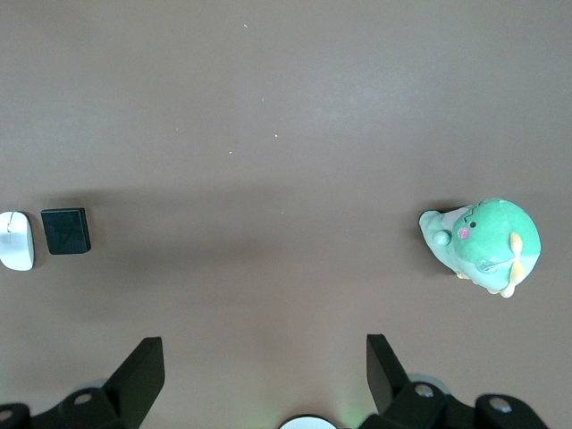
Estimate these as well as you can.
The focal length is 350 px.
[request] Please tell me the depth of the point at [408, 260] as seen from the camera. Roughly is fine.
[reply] The camera is 62 centimetres from the point at [408, 260].
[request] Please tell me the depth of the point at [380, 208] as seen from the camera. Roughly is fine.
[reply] The camera is 60 centimetres from the point at [380, 208].
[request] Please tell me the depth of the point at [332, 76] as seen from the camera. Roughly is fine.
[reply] The camera is 56 centimetres from the point at [332, 76].
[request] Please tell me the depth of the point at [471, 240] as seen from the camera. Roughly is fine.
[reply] The camera is 45 centimetres from the point at [471, 240].
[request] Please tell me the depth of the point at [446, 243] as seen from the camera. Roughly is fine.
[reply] The camera is 52 centimetres from the point at [446, 243].
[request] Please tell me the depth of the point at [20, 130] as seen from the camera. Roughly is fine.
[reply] The camera is 60 centimetres from the point at [20, 130].
